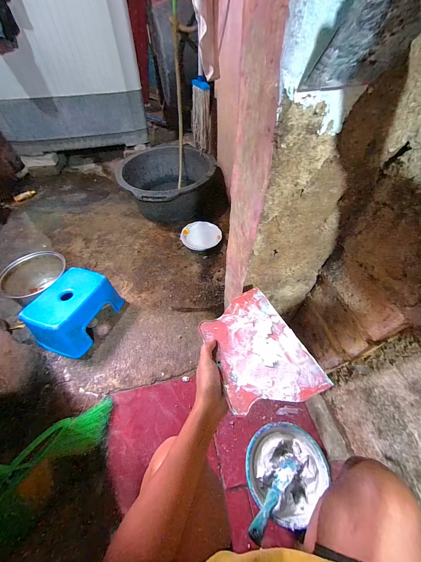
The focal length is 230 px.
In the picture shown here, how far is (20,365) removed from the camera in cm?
68.1

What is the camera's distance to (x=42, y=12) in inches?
42.94

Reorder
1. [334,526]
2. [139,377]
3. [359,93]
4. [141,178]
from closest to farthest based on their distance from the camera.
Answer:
[359,93], [334,526], [139,377], [141,178]

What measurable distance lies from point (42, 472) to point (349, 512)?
649 millimetres

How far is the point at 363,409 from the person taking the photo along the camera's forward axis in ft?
1.774

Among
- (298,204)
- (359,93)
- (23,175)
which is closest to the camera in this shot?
(359,93)

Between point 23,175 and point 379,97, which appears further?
point 23,175

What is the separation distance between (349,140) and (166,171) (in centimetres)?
138.3

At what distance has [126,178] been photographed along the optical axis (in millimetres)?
1355

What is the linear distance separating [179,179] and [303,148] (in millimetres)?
1375

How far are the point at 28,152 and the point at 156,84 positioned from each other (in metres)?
1.056

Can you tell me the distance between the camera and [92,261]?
1131 millimetres

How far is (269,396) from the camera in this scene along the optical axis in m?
0.326

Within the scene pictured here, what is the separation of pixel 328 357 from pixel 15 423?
0.900m

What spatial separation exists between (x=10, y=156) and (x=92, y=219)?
77.7cm

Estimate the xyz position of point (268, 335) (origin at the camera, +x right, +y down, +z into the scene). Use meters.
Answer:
(0.100, 0.093, 0.388)

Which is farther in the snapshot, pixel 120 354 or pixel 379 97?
pixel 120 354

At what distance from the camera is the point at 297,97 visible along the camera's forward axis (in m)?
0.224

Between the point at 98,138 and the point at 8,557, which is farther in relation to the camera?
the point at 98,138

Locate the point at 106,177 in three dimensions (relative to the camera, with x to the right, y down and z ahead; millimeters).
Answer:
(-735, -727, 1601)

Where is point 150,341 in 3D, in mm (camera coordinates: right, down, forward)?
(-223, 223, 835)

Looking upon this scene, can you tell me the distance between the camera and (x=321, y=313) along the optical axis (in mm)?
555

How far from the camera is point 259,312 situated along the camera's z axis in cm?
42.3
